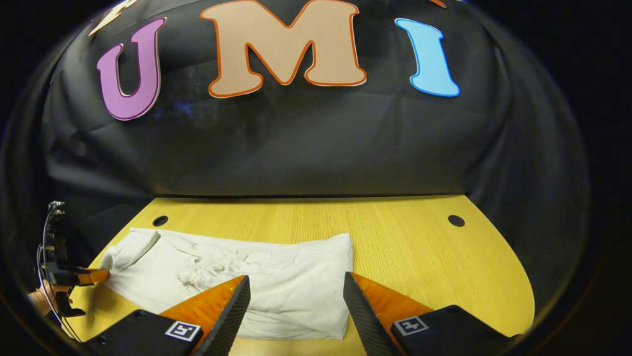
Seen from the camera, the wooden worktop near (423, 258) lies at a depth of 14 inches.
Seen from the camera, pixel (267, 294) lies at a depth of 9 inches.
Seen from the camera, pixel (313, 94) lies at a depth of 17 inches.
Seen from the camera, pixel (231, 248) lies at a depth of 14 inches.
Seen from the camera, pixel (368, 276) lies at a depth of 13 inches.
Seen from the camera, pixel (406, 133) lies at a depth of 19 inches.
